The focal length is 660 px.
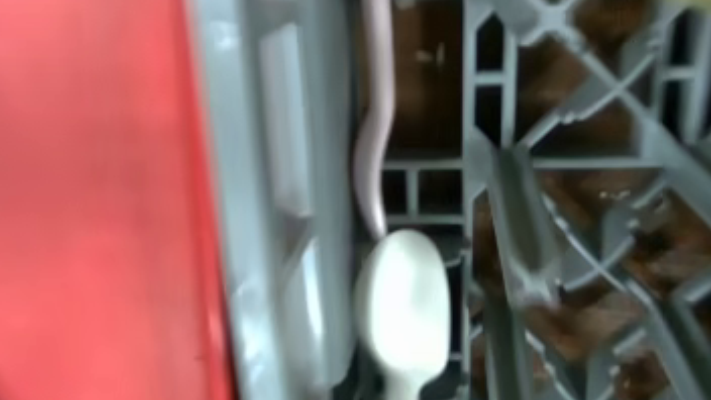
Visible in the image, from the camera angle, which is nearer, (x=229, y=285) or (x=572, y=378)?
(x=229, y=285)

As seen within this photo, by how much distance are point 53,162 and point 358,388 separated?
0.138 m

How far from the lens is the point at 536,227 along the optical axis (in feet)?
0.472

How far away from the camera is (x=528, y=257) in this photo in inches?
5.27

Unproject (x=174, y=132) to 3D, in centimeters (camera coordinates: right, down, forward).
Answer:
(-6.3, -2.4, 22.7)

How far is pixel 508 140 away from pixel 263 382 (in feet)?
0.338

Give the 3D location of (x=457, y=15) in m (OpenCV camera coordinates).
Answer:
(0.031, -0.056, 0.199)

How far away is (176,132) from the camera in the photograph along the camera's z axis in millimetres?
227

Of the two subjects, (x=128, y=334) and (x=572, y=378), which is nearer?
(x=572, y=378)

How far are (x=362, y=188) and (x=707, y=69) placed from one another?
0.101 metres

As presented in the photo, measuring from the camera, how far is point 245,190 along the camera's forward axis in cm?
12.7

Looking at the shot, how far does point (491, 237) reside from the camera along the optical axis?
0.727ft

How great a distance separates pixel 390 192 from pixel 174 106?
0.262ft

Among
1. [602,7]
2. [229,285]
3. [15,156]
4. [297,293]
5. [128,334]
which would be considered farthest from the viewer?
[128,334]

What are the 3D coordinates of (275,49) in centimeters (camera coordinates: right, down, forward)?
(-1.7, -3.3, 14.2)

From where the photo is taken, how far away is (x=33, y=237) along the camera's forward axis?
0.252m

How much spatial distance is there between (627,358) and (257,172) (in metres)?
0.154

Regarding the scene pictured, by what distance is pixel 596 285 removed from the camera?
0.741 ft

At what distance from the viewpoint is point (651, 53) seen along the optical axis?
176 millimetres

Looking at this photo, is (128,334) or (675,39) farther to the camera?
(128,334)

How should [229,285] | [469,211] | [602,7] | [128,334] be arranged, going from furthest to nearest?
[128,334], [469,211], [602,7], [229,285]

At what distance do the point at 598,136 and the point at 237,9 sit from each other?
12.7 cm

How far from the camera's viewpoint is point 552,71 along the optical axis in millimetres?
193
